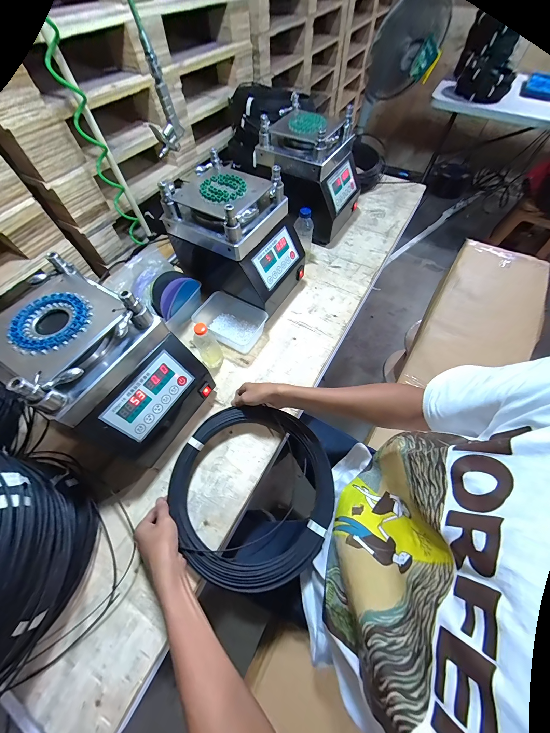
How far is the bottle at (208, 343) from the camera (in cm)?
60.7
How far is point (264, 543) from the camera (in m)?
0.47
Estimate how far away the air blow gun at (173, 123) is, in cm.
54.2
